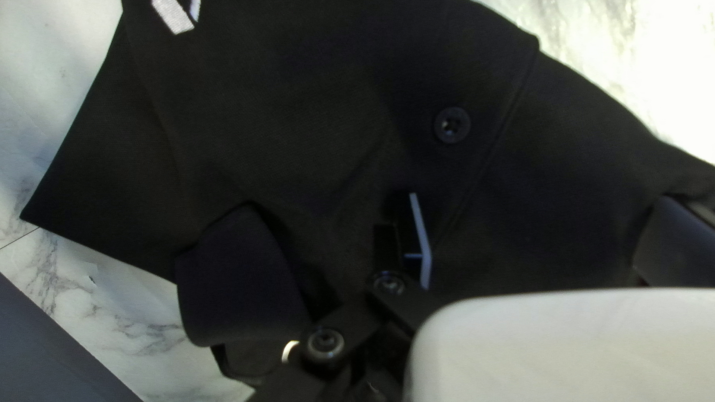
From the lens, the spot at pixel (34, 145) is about 24.0 centimeters away.
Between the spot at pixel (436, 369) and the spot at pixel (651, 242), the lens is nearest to the spot at pixel (436, 369).
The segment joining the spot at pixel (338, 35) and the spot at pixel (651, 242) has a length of 13.3 centimeters.
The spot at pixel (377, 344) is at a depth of 9.8 centimeters.
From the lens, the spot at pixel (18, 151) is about 24.6 centimeters away.
